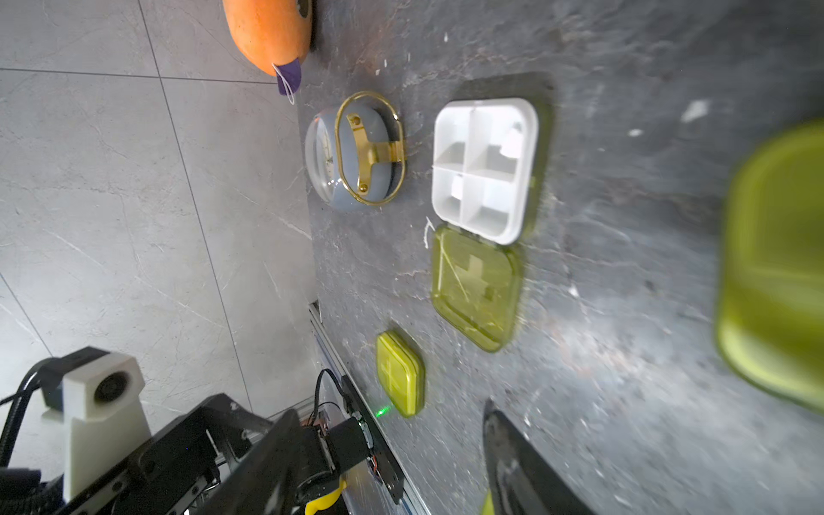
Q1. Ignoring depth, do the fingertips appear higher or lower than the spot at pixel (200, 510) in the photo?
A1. In the photo, the fingertips appear higher than the spot at pixel (200, 510).

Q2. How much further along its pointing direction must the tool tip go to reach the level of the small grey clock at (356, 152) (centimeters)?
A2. 17.6 cm more.

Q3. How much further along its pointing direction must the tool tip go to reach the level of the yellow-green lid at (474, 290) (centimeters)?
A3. 10.1 cm more.

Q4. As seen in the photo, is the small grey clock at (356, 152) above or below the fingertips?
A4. In the photo, the small grey clock at (356, 152) is above the fingertips.

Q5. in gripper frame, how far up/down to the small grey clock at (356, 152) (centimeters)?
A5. Move the gripper 5.6 cm up.

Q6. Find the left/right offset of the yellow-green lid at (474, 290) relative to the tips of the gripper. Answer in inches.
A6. 2.0 in right, more or less.

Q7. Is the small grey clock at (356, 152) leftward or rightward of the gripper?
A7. Left, that's it.

